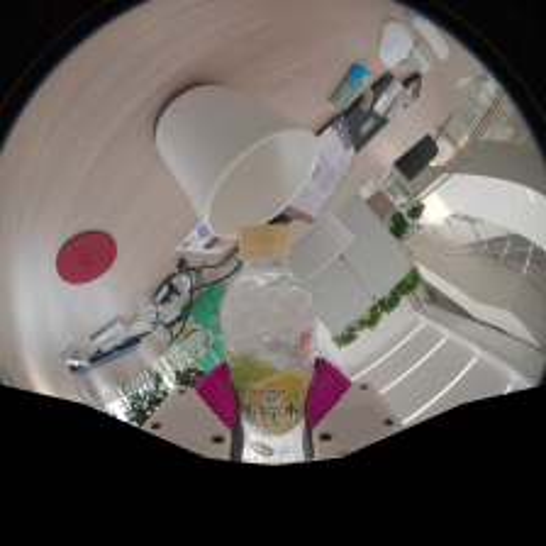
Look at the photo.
Operator: Quick one: depth of the spot at (383, 262)?
A) 75 cm B) 264 cm C) 141 cm D) 40 cm
Robot: B
Operator: Assess if the spot at (244, 254) is at a larger distance from the camera than the spot at (308, 276).
A) No B) Yes
Robot: A
Operator: what is distance of the spot at (435, 298) to the camera
A) 642 cm B) 305 cm
Robot: A
